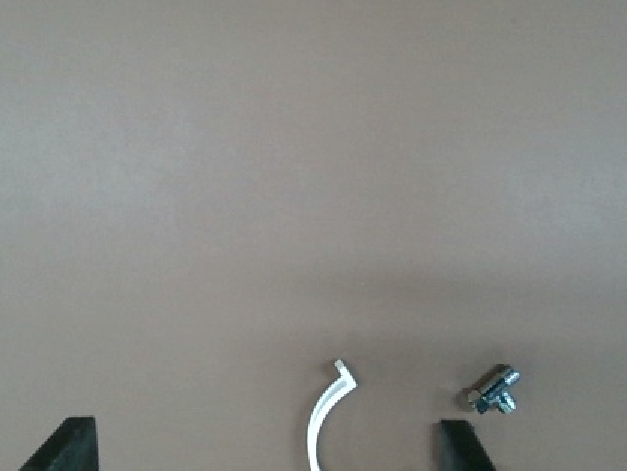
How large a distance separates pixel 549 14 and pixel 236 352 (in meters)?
0.486

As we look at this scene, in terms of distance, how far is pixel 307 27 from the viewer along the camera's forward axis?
23.45 inches

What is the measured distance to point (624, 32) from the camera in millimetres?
627

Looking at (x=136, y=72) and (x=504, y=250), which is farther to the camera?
(x=504, y=250)

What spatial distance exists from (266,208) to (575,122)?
1.122 ft

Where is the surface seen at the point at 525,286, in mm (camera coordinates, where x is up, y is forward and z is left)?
(-55, 627, -227)

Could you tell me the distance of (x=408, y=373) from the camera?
618 millimetres

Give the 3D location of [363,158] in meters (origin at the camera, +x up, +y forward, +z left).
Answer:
(0.079, 0.606, -0.051)

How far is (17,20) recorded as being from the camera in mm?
569

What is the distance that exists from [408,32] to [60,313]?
0.458 meters

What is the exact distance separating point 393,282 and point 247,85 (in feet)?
0.830

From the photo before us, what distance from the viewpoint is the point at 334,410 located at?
0.612 meters

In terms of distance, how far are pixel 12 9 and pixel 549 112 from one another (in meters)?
0.560

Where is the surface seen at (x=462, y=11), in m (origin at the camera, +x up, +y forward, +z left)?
(0.235, 0.610, -0.156)

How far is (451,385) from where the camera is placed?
2.045 feet

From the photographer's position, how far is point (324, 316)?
1.995 ft

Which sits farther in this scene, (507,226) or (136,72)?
(507,226)

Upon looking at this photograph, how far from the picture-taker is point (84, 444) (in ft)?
0.474

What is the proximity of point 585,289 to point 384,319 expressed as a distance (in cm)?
22.3

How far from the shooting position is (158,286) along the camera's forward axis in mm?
591

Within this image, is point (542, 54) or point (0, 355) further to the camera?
point (542, 54)
